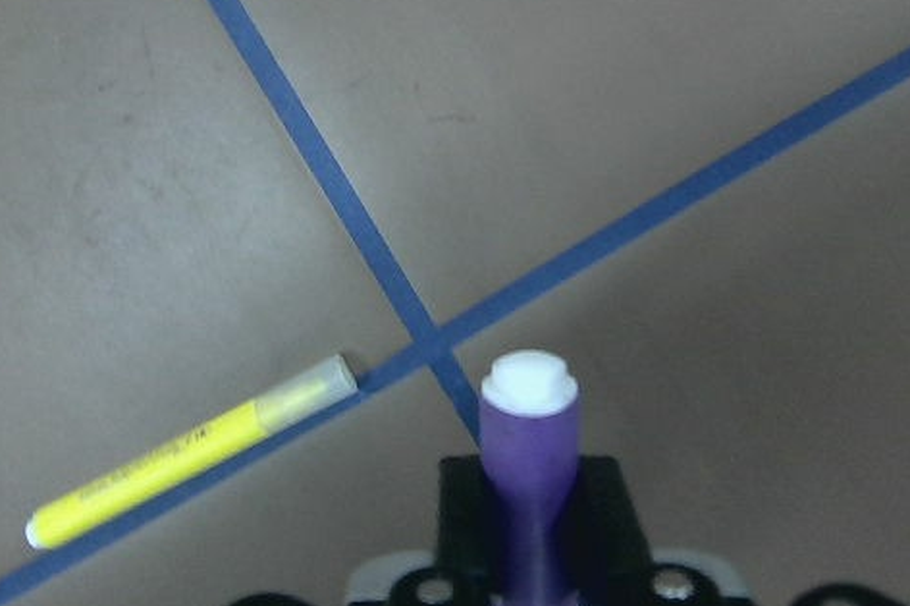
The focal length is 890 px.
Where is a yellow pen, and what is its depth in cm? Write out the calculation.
Location: (322, 385)
Endpoints: (28, 537), (350, 371)
Span in the image = sqrt((350 - 28)^2 + (537 - 371)^2) = 362 px
Real span ≈ 13.4 cm
Distance = focal length * real span / span in the image = 890 * 13.4 / 362 = 32.9 cm
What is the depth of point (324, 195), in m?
0.335
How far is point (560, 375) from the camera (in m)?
0.139
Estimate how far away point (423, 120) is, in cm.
33.4
